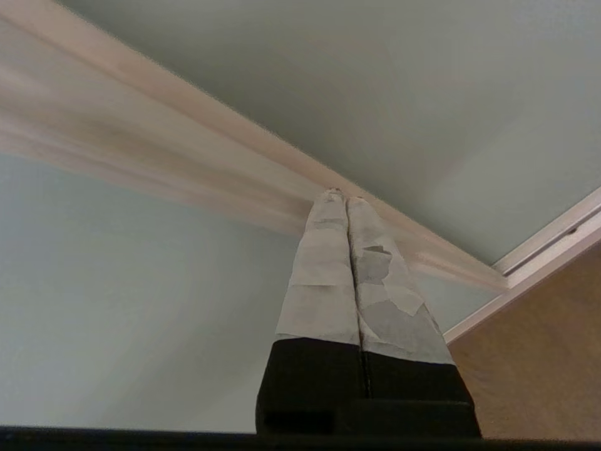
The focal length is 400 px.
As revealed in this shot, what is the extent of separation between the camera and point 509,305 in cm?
70.9

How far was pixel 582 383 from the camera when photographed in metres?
0.642

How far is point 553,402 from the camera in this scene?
654mm

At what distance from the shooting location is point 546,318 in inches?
27.03

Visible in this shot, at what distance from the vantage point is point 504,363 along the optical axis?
70.1cm

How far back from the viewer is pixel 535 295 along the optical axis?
0.700 meters

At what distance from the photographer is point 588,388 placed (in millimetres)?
637

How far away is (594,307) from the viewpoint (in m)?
0.657

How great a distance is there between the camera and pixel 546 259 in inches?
24.28
